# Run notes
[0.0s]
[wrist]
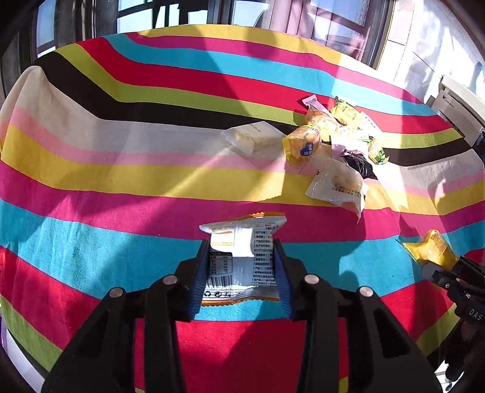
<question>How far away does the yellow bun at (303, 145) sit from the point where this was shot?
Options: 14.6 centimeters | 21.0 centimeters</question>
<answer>21.0 centimeters</answer>
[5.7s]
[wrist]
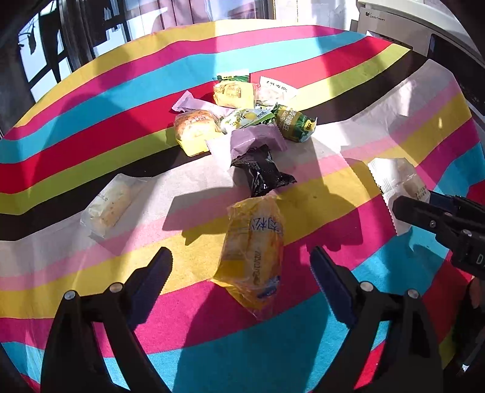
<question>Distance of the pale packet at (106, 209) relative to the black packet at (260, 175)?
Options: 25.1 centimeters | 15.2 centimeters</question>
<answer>15.2 centimeters</answer>
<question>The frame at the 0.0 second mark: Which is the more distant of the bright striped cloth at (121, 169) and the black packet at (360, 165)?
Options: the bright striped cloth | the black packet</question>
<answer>the black packet</answer>
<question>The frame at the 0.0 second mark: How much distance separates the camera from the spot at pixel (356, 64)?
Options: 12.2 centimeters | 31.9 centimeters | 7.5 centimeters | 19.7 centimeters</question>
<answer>31.9 centimeters</answer>
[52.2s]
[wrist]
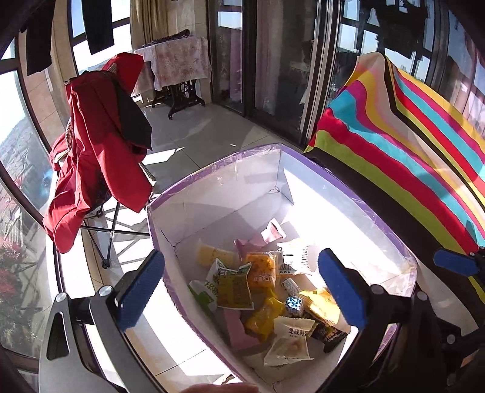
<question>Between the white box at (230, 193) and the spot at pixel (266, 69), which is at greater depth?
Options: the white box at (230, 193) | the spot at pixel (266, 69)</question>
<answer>the spot at pixel (266, 69)</answer>
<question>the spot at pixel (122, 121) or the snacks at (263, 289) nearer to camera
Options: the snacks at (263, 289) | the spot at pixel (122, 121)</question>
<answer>the snacks at (263, 289)</answer>
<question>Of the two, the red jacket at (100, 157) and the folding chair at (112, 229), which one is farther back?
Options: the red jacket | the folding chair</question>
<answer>the folding chair</answer>
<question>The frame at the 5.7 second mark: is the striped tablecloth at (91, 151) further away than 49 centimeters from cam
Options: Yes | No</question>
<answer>No</answer>
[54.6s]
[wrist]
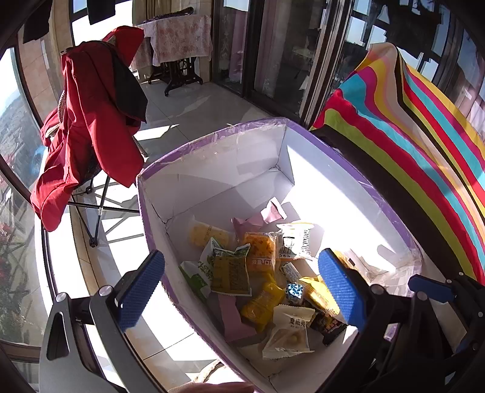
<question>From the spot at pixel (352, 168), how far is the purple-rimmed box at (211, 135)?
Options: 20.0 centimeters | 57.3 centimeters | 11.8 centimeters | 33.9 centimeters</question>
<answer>20.0 centimeters</answer>
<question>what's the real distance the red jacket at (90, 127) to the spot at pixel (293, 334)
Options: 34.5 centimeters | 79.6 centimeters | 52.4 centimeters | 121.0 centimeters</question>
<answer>52.4 centimeters</answer>
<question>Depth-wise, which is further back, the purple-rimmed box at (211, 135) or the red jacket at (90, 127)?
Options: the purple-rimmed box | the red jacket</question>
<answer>the red jacket</answer>
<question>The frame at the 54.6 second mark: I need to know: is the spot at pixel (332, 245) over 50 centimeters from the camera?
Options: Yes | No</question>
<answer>No</answer>
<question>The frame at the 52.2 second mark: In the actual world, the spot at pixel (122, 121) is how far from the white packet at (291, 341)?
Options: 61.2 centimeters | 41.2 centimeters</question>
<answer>61.2 centimeters</answer>
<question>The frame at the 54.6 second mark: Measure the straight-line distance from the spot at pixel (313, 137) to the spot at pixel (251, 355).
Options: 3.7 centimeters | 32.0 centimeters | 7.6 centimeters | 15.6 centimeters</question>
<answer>32.0 centimeters</answer>
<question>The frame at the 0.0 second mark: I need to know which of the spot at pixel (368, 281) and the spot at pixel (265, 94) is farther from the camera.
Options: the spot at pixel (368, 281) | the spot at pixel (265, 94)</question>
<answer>the spot at pixel (265, 94)</answer>
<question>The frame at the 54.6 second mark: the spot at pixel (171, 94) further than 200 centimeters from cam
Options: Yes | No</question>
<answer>No</answer>
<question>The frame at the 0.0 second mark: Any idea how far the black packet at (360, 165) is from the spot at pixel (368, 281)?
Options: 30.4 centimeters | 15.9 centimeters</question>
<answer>15.9 centimeters</answer>
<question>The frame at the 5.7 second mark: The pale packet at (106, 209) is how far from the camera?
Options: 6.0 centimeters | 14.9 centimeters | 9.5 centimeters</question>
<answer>14.9 centimeters</answer>
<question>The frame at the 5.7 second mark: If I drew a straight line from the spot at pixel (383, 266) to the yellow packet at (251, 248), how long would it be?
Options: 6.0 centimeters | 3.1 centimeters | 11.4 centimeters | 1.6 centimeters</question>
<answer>11.4 centimeters</answer>
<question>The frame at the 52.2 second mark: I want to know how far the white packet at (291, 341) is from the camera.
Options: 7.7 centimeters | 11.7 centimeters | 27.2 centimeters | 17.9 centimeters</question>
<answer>17.9 centimeters</answer>
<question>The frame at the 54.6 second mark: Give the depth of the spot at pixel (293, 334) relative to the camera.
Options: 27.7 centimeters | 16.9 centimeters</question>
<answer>16.9 centimeters</answer>
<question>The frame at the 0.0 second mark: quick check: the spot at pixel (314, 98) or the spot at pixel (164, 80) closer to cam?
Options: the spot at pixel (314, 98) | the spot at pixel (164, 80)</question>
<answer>the spot at pixel (164, 80)</answer>
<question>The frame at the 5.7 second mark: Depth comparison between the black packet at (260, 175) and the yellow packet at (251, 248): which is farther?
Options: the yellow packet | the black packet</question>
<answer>the black packet</answer>
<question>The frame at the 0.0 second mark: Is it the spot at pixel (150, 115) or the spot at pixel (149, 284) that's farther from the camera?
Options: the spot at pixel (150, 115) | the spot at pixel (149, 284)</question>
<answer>the spot at pixel (150, 115)</answer>
